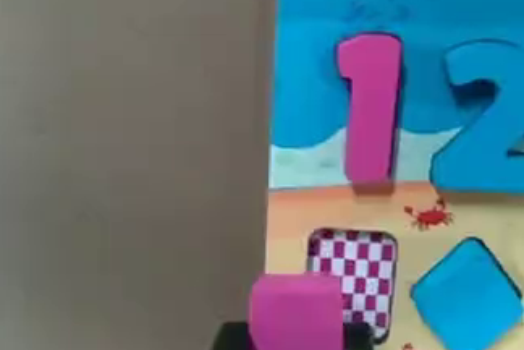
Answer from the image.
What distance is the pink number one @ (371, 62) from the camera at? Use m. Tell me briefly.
It's roughly 0.153 m from the lens.
